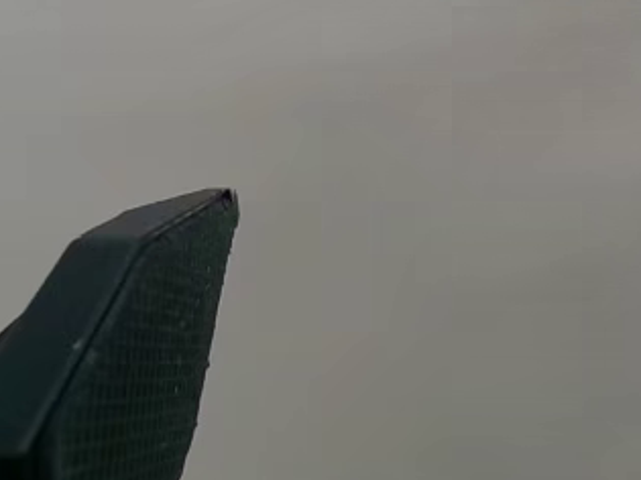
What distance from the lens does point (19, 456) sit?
6.1 cm

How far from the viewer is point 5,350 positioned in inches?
2.70

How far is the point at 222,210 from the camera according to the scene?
10.1 cm

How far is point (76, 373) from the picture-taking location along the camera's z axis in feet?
0.22

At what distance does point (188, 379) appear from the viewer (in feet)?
0.28

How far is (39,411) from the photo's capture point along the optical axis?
0.06 meters
